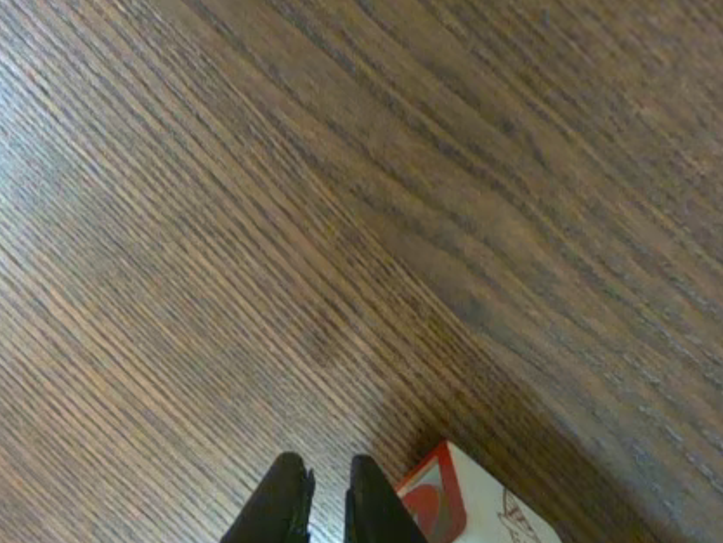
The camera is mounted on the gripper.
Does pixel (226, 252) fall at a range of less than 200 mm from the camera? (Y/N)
Y
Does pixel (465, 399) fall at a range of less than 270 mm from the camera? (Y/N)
Y
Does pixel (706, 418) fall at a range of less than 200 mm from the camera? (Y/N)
Y
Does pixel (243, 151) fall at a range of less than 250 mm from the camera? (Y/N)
Y
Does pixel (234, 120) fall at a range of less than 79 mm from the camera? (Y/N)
N
